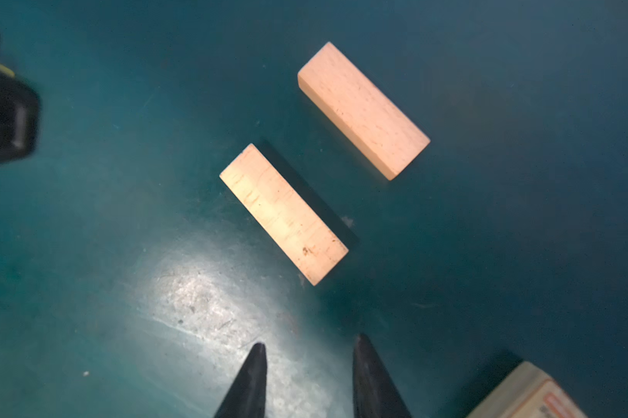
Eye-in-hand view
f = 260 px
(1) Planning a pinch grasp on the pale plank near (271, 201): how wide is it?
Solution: 2.5 cm
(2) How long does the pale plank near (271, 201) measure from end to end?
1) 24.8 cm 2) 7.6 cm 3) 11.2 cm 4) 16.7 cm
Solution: 2
